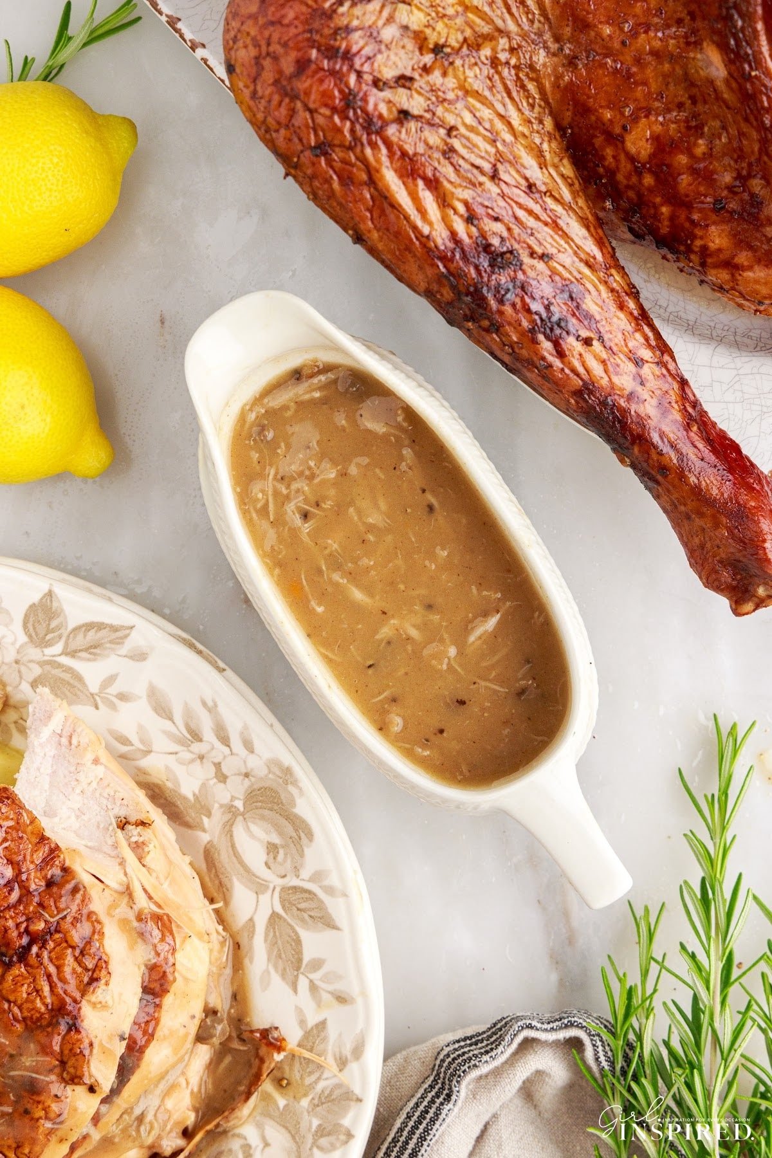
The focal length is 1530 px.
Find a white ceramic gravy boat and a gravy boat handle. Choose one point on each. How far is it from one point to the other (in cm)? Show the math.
White ceramic gravy boat: at (218, 406), depth ≈ 48.2 cm
Gravy boat handle: at (569, 833), depth ≈ 46.9 cm
Gap in the image plane ≈ 17.1 cm
Depth gap = 48.2 − 46.9 = 1.3 cm
Distance = √(gap in the image plane² + depth gap²) = √(17.1² + 1.3²) = 17.1 cm
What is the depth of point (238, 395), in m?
0.487
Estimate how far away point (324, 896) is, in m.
0.505
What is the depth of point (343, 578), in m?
0.489
